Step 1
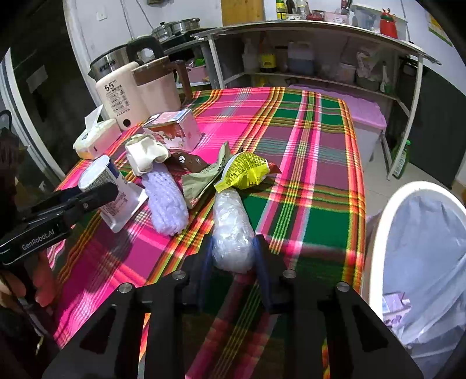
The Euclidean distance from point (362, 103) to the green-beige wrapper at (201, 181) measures 0.954 metres.
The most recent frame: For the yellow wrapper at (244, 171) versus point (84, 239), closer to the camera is the yellow wrapper at (244, 171).
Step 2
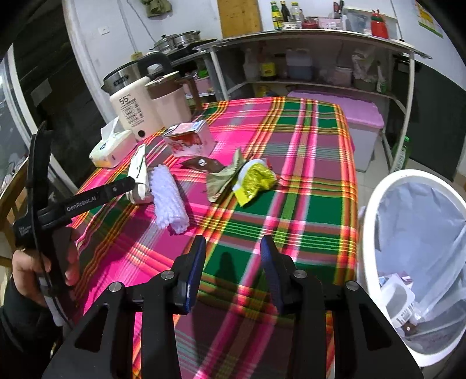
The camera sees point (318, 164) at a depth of 0.206 metres.
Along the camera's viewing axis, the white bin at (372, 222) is 0.129 metres out.
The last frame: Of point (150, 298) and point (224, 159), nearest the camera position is point (150, 298).
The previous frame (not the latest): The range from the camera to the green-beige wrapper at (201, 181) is 0.164 metres.
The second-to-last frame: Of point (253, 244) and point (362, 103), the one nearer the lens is point (253, 244).
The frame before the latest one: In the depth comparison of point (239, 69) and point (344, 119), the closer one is point (344, 119).
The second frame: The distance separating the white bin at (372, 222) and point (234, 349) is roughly 0.162 metres.
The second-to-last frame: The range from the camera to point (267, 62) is 0.854 metres.
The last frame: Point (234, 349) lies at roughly 0.098 metres from the camera.
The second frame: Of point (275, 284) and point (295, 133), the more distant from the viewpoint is point (295, 133).
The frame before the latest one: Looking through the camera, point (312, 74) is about 0.784 metres away.
